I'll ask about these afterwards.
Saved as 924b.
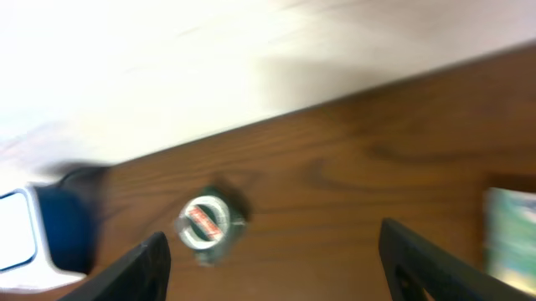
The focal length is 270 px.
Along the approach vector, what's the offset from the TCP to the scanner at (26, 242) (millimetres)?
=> Around 154mm.
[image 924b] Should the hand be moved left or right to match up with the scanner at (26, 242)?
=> Left.
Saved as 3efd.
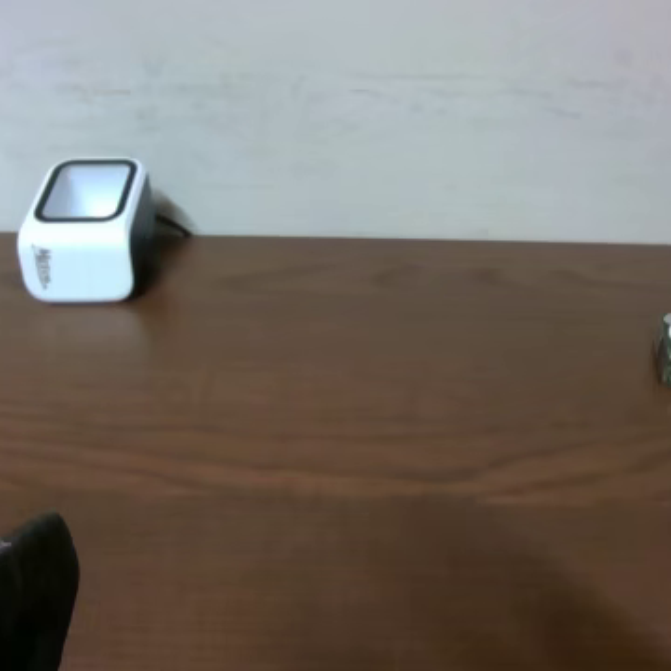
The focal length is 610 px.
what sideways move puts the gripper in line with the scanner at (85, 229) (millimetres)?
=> 218mm left.
